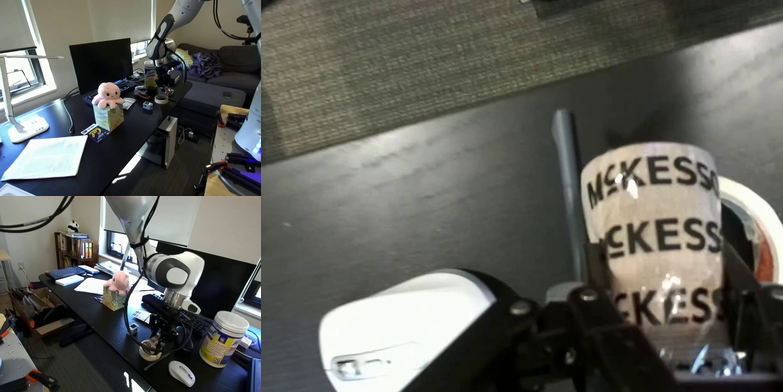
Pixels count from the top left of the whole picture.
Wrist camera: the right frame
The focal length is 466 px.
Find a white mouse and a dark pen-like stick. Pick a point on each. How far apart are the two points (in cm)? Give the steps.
White mouse: pixel (399, 338), depth: about 22.1 cm
Dark pen-like stick: pixel (567, 166), depth: about 24.2 cm
Gap across the image: about 11.5 cm
Depth gap = 24.2 - 22.1 = 2.1 cm
Straight-line distance = sqrt(gap across the image^2 + depth gap^2) = sqrt(11.5^2 + 2.1^2) = 11.7 cm
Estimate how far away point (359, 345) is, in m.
0.221
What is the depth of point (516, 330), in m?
0.110
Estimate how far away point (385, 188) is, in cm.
25.1
